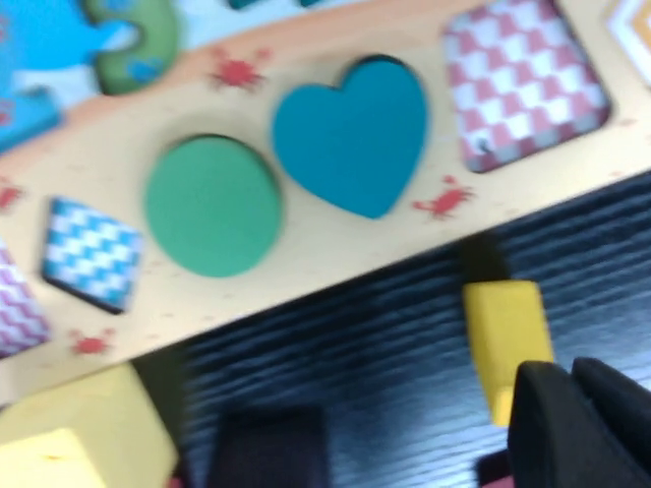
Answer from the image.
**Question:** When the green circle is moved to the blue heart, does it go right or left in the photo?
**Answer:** right

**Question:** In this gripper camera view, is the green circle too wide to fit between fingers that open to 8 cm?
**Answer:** No

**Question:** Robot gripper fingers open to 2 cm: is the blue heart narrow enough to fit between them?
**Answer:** No

